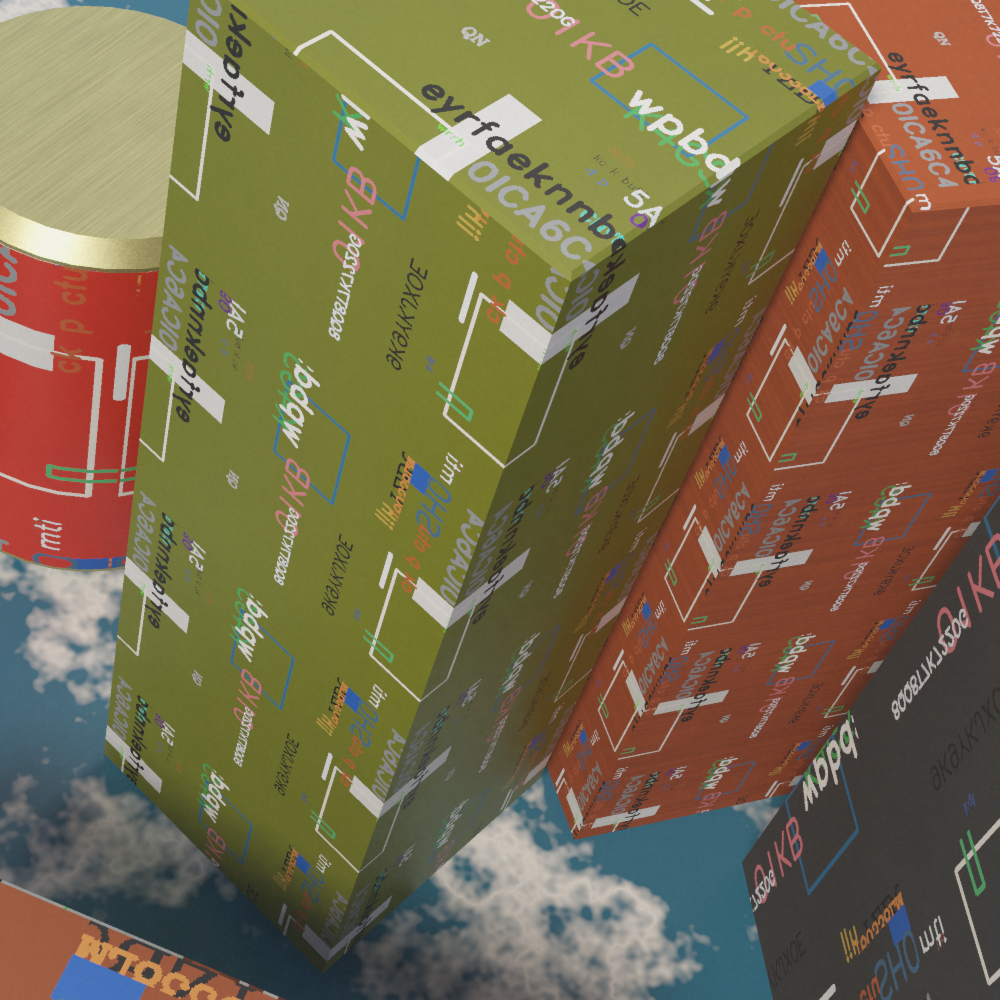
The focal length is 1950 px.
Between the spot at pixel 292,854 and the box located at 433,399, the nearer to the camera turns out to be the box located at 433,399.
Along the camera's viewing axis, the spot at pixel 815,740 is 43.5 cm out.
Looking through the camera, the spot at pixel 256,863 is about 39.9 cm away.
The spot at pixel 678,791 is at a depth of 43.3 cm.
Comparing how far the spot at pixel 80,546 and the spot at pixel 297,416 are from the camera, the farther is the spot at pixel 80,546.
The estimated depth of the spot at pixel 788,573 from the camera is 36.3 cm.
